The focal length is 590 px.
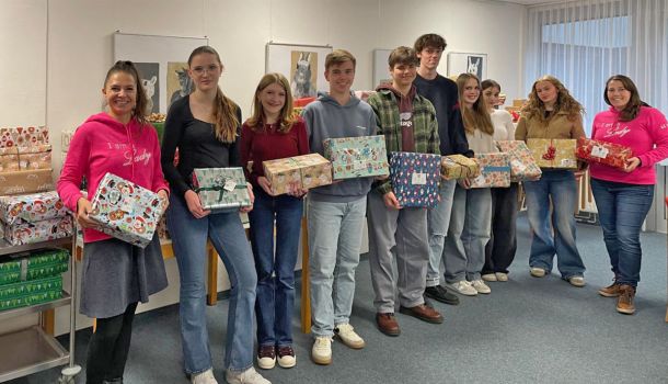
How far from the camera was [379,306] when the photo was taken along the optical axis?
3.42 meters

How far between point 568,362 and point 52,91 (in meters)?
3.08

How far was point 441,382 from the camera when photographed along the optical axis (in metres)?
2.80

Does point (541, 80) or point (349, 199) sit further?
point (541, 80)

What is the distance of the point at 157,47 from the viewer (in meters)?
3.55

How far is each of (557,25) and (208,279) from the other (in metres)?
5.01

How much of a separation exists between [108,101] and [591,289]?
11.7 ft

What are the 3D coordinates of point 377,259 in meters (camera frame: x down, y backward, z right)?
(0.38, -3.34, 0.25)

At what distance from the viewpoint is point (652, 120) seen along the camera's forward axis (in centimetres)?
380

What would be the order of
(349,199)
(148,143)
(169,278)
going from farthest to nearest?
(169,278) → (349,199) → (148,143)

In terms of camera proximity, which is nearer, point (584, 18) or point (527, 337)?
point (527, 337)

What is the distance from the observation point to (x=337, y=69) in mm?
2887

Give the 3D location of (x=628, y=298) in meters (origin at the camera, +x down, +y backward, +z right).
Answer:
(0.69, -3.82, 1.91)

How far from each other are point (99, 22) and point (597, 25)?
5.25m

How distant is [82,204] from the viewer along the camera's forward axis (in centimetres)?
219

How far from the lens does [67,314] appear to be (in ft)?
10.8

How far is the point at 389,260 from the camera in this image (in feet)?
11.0

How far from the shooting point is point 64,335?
10.9 ft

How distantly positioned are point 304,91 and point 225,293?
5.26 ft

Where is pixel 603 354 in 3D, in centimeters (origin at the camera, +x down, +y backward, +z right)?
(87, -315, 145)

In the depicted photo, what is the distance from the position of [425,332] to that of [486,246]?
4.16 feet

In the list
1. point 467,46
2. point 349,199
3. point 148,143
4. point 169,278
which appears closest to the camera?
point 148,143
